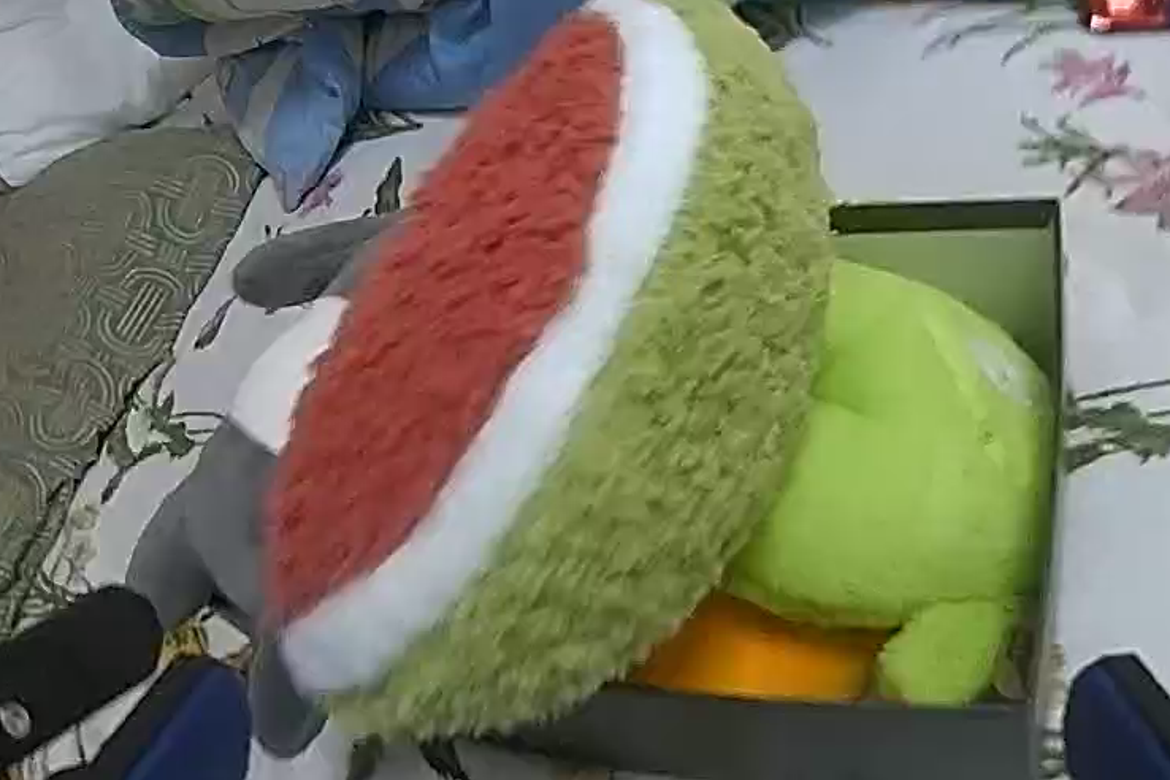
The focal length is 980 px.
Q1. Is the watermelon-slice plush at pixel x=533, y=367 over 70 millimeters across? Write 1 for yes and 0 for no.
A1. 1

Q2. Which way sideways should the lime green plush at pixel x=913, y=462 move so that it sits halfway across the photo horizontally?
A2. left

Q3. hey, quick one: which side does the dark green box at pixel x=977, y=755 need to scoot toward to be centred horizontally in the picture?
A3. left

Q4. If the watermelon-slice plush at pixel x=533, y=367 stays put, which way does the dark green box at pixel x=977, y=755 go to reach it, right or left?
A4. left

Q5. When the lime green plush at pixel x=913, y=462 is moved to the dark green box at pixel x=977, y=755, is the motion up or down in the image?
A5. down

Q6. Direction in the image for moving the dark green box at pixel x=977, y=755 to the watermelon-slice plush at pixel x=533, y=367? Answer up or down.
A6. up

